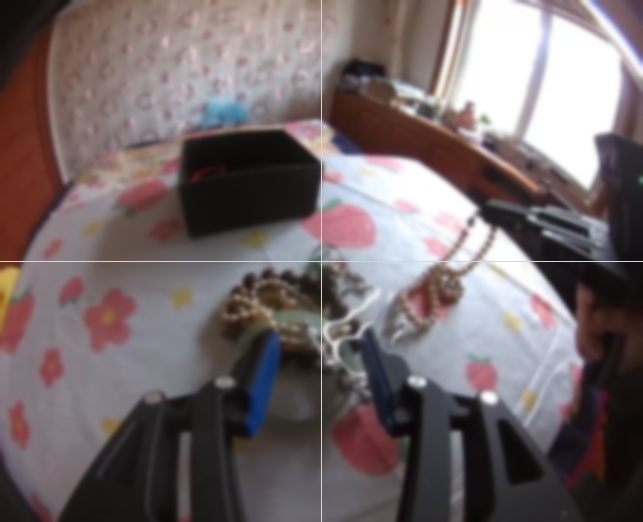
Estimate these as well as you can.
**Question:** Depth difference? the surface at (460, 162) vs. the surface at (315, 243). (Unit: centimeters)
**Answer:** 87.4

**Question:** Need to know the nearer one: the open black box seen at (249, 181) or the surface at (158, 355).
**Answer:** surface at (158, 355)

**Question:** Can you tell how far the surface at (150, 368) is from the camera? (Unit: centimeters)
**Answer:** 12.0

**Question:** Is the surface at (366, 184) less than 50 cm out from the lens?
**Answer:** yes

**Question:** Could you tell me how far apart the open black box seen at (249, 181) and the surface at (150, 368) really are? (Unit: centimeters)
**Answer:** 15.6

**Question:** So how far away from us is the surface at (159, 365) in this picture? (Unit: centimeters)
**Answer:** 12.3

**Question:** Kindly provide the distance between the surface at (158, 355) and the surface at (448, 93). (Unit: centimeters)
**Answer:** 225.6

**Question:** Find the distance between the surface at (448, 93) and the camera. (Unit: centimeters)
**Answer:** 139.3

